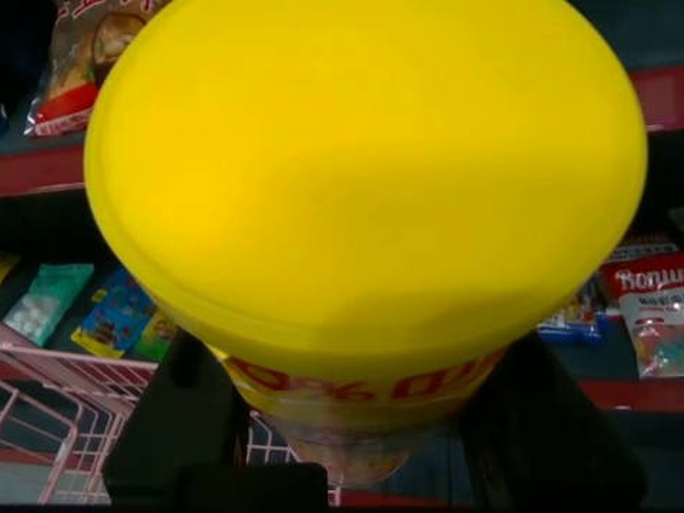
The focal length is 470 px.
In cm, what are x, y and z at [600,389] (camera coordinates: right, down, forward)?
(32.1, 16.7, 59.5)

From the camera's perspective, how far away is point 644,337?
0.605m

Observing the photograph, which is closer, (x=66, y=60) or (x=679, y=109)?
(x=679, y=109)

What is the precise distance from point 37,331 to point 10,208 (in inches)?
11.21

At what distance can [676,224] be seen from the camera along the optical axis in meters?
0.686

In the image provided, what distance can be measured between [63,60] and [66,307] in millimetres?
566

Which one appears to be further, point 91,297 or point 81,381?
point 91,297

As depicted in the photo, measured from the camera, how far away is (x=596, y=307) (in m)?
0.642

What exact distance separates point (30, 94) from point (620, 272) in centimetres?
77.7

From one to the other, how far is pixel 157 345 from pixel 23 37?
45.8 cm

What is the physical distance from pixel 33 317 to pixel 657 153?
106.5 cm

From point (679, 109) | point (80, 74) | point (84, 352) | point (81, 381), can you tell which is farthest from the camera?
point (84, 352)

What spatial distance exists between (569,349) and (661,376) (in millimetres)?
101

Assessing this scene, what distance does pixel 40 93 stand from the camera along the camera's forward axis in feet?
1.428

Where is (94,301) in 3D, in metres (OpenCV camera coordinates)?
(-0.459, 0.084, 0.831)

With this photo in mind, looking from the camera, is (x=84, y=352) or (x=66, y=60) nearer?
(x=66, y=60)

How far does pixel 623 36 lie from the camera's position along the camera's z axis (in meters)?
0.327

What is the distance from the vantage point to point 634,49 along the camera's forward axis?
31.4 cm

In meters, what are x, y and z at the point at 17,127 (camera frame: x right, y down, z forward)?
(-0.343, -0.137, 0.470)

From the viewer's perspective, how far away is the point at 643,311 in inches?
24.17

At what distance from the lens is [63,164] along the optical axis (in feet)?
1.371

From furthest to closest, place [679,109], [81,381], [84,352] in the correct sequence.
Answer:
[84,352] → [81,381] → [679,109]

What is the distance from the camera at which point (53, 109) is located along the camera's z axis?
422 millimetres
